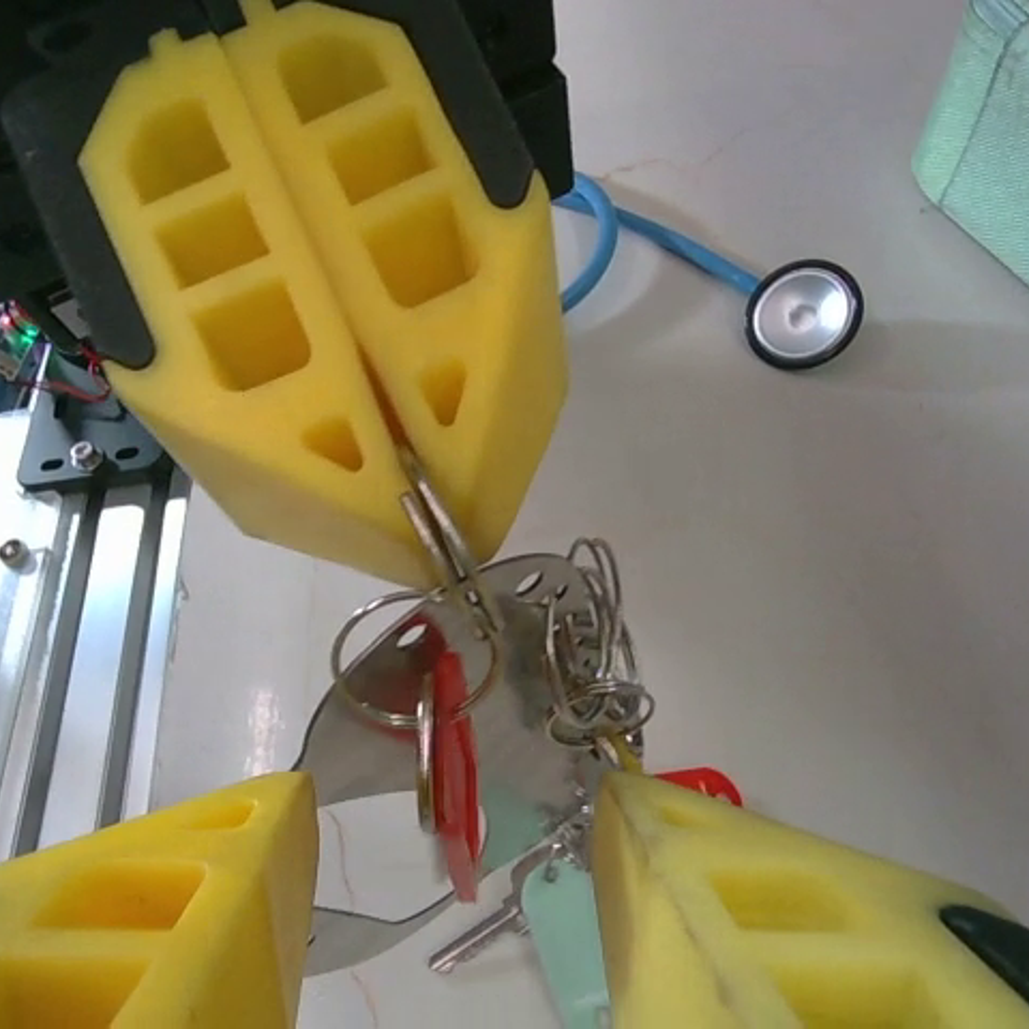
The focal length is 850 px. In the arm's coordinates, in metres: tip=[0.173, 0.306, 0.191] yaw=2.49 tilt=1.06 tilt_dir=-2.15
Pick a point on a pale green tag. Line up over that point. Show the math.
Pale green tag: at (569, 946)
Where the gripper would land: (470, 846)
Gap right in the image ≈ 0.012 m
Gap up in the image ≈ 0.006 m (measured in the arm's xy plane; from this camera angle, the point appears below the landing spot)
Image right, in the arm's axes = (cos(yaw), sin(yaw)) = (cos(2.49), sin(2.49)) = (-0.795, 0.606)
Image up, in the arm's axes = (-sin(yaw), cos(yaw)) = (-0.606, -0.795)
Move = gap right · image right + gap up · image up = 0.012 · (-0.795, 0.606) + 0.006 · (-0.606, -0.795) = (-0.013, 0.003) m
New position = tip + move = (0.173, 0.306) + (-0.013, 0.003) = (0.160, 0.309) m
Length of the move = √((-0.013)² + 0.003²) = 0.013 m
Lined up already (within 0.02 m)? 0.013 < 0.02, so yes
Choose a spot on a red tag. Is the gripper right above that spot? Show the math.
Red tag: at (449, 768)
Where the gripper would land: (470, 846)
Gap right in the image ≈ -0.002 m
Gap up in the image ≈ 0.009 m
Image right, in the arm's axes = (cos(yaw), sin(yaw)) = (cos(2.49), sin(2.49)) = (-0.795, 0.606)
Image up, in the arm's axes = (-sin(yaw), cos(yaw)) = (-0.606, -0.795)
Move = gap right · image right + gap up · image up = -0.002 · (-0.795, 0.606) + 0.009 · (-0.606, -0.795) = (-0.004, -0.008) m
New position = tip + move = (0.173, 0.306) + (-0.004, -0.008) = (0.169, 0.298) m
Length of the move = √((-0.004)² + (-0.008)²) = 0.009 m
Lined up (within 0.02 m)? 0.009 < 0.02, so yes
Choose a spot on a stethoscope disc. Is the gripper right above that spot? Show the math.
Stethoscope disc: at (804, 311)
Where the gripper would land: (470, 846)
Gap right in the image ≈ 0.123 m
Gap up in the image ≈ 0.236 m
Image right, in the arm's axes = (cos(yaw), sin(yaw)) = (cos(2.49), sin(2.49)) = (-0.795, 0.606)
Image up, in the arm's axes = (-sin(yaw), cos(yaw)) = (-0.606, -0.795)
Move = gap right · image right + gap up · image up = 0.123 · (-0.795, 0.606) + 0.236 · (-0.606, -0.795) = (-0.241, -0.113) m
New position = tip + move = (0.173, 0.306) + (-0.241, -0.113) = (-0.068, 0.193) m
Length of the move = √((-0.241)² + (-0.113)²) = 0.266 m
Lined up (within 0.02 m)? 0.266 ≥ 0.02, so no
